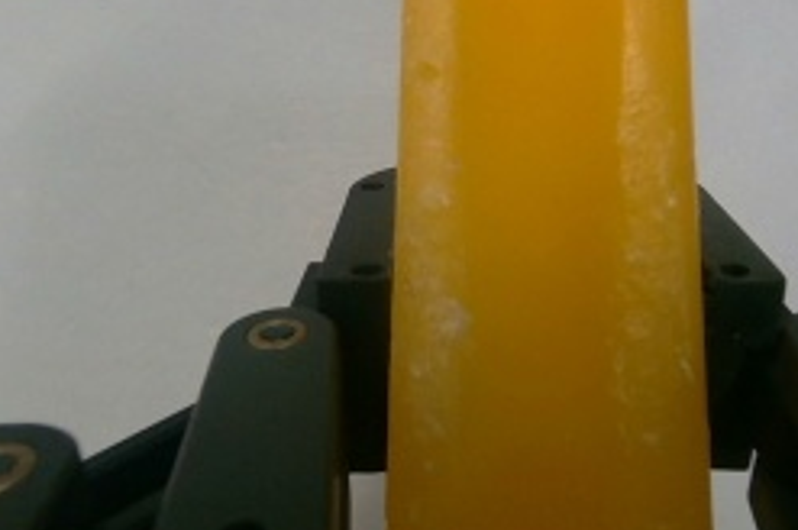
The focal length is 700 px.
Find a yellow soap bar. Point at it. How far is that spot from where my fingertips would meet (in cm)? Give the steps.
Where the fingertips would meet: at (506, 212), depth: about 10.8 cm
Yellow soap bar: at (547, 428), depth: about 6.9 cm
Forward = object depth - fingertip depth = 6.9 - 10.8 = -3.9 cm
Right of the fingertips: about 0.2 cm
Down from the fingertips: about 2.3 cm
Straight-line distance = sqrt(forward^2 + right^2 + down^2) = sqrt((-3.9)^2 + 0.2^2 + 2.3^2) = 4.5 cm
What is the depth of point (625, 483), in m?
0.068
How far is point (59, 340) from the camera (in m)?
0.152
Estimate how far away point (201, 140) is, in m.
0.165
